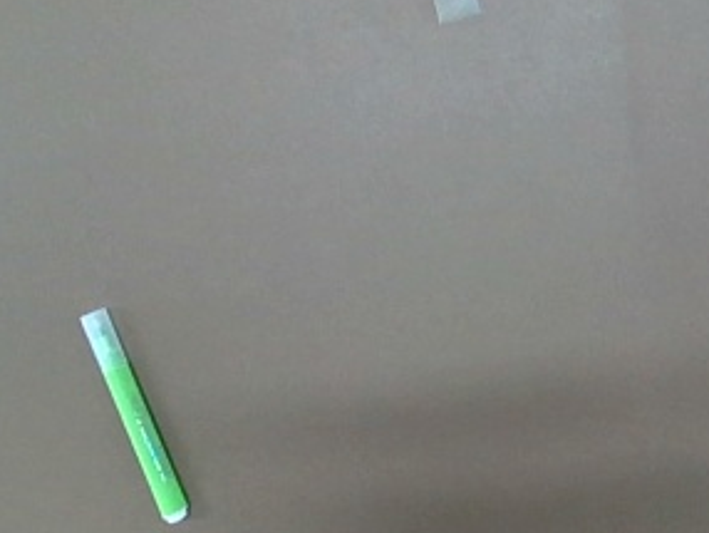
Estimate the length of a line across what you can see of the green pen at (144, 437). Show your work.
True span ~ 13.3 cm
Edge pixels: (92, 314), (180, 522)
Span in pixels = sqrt((180 - 92)**2 + (522 - 314)**2) = 226 px
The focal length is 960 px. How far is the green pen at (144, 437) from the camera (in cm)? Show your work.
Depth = focal length * true span / span in pixels = 960 * 13.3 / 226 = 56.5 cm
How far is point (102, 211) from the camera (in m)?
0.557
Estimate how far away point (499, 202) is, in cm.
54.5
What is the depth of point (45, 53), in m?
0.551
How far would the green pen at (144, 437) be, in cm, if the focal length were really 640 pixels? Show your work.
Depth = focal length * true span / span in pixels = 640 * 13.3 / 226 = 37.7 cm
